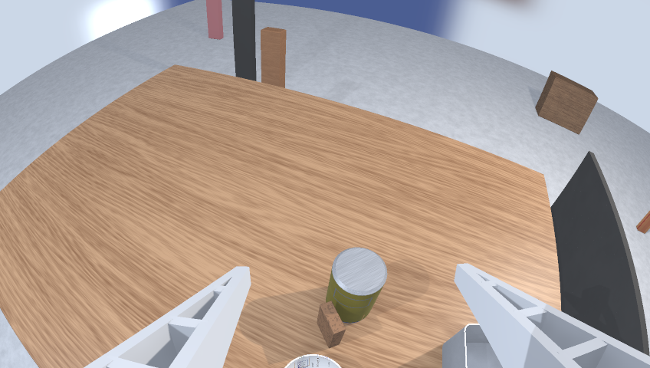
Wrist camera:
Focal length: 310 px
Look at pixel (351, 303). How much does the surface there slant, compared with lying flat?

roughly 90 deg

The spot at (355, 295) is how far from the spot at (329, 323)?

roughly 0.051 m

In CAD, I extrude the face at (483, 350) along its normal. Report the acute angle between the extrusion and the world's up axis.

roughly 0 deg

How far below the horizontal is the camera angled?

roughly 44 deg

